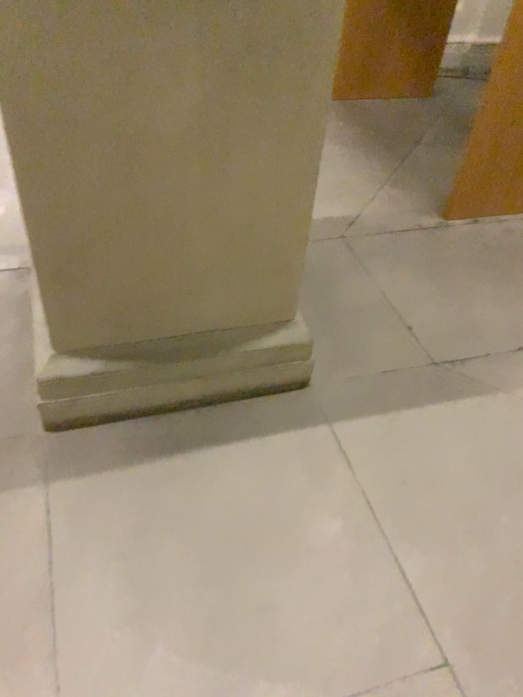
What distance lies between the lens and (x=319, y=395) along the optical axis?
190 cm

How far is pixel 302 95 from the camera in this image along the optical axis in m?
1.32

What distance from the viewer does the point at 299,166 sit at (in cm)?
145

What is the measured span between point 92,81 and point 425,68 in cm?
346

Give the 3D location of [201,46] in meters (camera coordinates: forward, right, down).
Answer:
(1.18, -0.12, -0.60)

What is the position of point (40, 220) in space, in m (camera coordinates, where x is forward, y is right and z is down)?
(1.35, -0.51, -0.28)

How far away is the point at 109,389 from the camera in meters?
1.68

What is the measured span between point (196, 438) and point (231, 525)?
306 mm

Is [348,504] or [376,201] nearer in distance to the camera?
[348,504]

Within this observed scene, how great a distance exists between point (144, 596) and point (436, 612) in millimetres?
702

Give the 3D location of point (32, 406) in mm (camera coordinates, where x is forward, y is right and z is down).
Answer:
(1792, -706, 200)

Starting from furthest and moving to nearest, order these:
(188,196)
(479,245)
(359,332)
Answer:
1. (479,245)
2. (359,332)
3. (188,196)

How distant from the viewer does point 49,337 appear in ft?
5.05

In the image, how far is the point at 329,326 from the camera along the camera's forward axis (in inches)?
85.1

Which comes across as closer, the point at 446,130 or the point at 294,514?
the point at 294,514

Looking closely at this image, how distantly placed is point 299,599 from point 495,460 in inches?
30.1

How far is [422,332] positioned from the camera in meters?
2.19

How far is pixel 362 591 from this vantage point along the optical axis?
1423 millimetres

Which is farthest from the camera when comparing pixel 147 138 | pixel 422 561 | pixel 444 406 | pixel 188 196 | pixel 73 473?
pixel 444 406

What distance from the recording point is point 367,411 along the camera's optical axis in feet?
6.15

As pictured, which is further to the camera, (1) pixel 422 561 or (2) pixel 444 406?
(2) pixel 444 406

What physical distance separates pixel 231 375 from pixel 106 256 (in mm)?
563

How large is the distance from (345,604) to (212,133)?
1.15 meters
